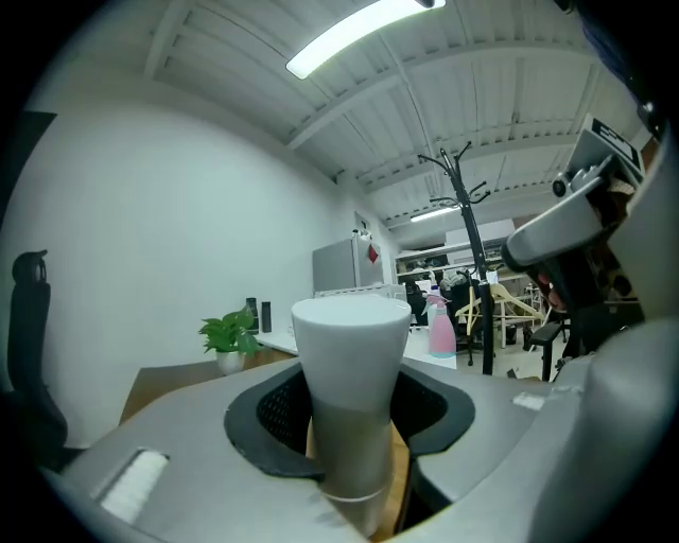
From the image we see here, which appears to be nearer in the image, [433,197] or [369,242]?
[369,242]

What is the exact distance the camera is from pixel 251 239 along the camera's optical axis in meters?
1.060

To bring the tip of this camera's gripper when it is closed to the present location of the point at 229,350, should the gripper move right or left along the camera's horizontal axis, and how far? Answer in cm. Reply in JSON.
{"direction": "left", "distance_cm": 34.9}

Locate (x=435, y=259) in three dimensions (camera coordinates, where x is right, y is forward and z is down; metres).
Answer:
(2.135, 3.379, -0.303)

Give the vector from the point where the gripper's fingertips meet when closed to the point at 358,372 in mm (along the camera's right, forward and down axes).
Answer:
(-1, -47, -10)

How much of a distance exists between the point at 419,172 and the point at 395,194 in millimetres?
740

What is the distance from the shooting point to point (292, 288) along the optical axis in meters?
1.297

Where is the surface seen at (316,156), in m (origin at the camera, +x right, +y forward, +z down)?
(-0.325, 1.782, -1.486)

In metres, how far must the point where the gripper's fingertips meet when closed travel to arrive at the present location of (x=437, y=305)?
0.457

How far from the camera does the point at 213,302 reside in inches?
31.29

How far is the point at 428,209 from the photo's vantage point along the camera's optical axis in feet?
10.439

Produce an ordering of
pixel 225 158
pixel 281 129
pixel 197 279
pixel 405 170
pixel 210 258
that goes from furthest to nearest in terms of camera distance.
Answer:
pixel 405 170 > pixel 281 129 > pixel 225 158 > pixel 210 258 > pixel 197 279

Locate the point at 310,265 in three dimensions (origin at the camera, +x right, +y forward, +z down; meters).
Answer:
(-0.302, 1.505, -0.065)

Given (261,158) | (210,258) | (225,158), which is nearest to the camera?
(210,258)

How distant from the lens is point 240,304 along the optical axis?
0.926 meters

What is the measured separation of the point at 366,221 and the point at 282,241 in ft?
4.465

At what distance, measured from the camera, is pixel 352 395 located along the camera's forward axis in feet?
0.218

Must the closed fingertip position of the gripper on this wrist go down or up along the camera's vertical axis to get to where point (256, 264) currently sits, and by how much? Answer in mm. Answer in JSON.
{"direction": "up", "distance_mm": 110}

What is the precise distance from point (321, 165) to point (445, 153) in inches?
66.82

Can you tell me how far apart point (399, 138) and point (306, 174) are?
1.212 meters

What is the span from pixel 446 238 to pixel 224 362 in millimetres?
4487

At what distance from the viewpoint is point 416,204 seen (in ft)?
9.841

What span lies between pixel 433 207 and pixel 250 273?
11.922 feet

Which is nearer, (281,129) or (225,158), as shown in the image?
(225,158)

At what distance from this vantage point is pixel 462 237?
3349 mm

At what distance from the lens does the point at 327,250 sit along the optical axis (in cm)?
144.2

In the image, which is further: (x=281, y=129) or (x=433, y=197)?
(x=433, y=197)
